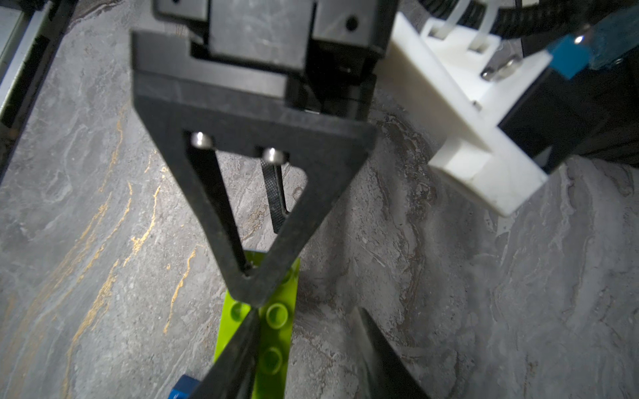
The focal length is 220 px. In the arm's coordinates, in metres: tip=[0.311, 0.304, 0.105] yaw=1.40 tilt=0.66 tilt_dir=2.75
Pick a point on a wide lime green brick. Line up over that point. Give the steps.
Wide lime green brick: pixel (278, 312)
Going straight down, the gripper lands at: (290, 280)
Gap right in the picture: about -0.014 m
Gap up in the picture: about 0.005 m, after correcting for the viewing angle (in raw pixels, the point is below the landing spot)
Picture right, in the arm's axes = (cos(yaw), sin(yaw)) = (cos(1.40), sin(1.40)) = (0.170, 0.985)
Picture up, in the arm's axes = (-sin(yaw), cos(yaw)) = (-0.985, 0.170)
Move = gap right * picture right + gap up * picture up = -0.014 * (0.170, 0.985) + 0.005 * (-0.985, 0.170) = (-0.007, -0.013) m
Target = tip + move = (0.311, 0.304) + (-0.007, -0.013) = (0.304, 0.291) m
Length of the move = sqrt((-0.007)^2 + (-0.013)^2) = 0.015 m
Lined up to begin with (within 0.02 m)? 0.015 < 0.02, so yes
